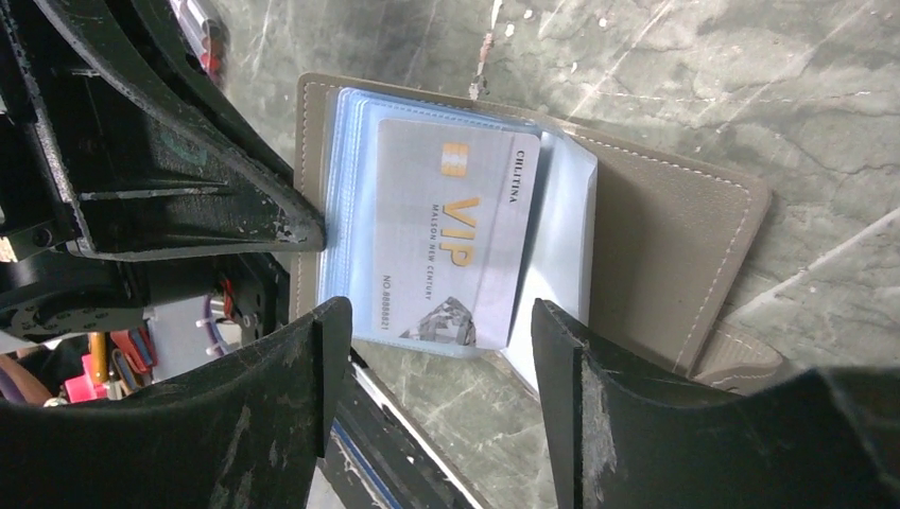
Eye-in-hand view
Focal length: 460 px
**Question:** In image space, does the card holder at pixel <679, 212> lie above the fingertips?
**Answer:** Yes.

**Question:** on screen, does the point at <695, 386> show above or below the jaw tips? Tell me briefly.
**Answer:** The point at <695, 386> appears below the jaw tips in the image.

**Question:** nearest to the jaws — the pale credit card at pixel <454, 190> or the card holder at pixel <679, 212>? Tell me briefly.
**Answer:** The pale credit card.

